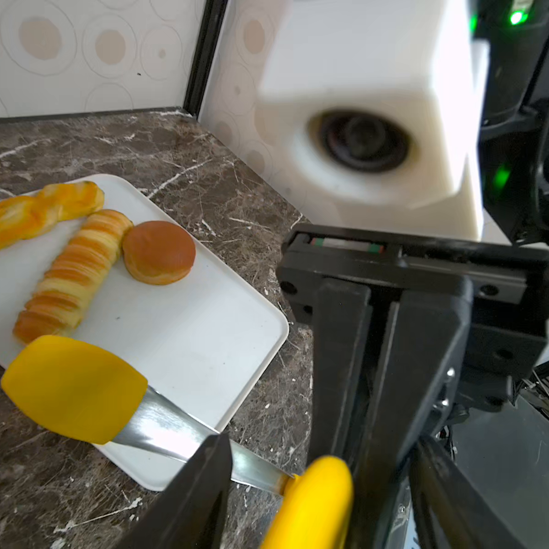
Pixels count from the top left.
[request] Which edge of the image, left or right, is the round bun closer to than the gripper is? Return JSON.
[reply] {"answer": "left"}
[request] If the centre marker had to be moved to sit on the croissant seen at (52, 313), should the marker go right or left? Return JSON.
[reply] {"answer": "left"}
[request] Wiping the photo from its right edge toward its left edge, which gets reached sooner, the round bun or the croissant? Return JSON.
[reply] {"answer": "the round bun"}
